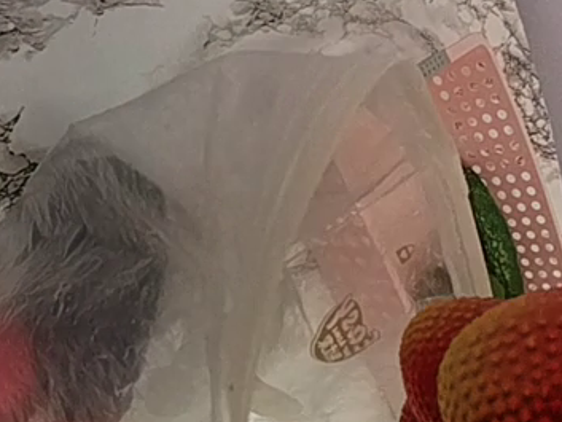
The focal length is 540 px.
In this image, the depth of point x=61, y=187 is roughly 12 inches.
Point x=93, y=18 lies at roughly 12 inches from the camera.
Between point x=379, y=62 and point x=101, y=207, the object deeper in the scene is point x=379, y=62.
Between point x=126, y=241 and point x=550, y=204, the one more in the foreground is point x=126, y=241.
